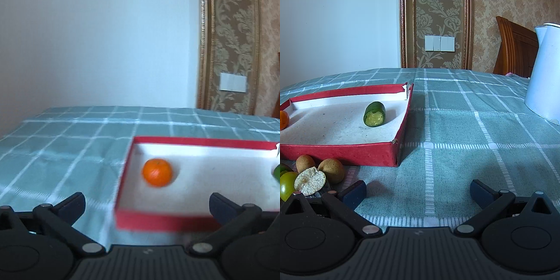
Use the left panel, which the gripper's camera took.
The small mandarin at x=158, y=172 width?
Roughly 4.5 cm.

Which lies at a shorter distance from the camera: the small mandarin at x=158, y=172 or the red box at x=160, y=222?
The red box, by the look of it.

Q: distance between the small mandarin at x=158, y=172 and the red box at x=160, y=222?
roughly 8.0 cm

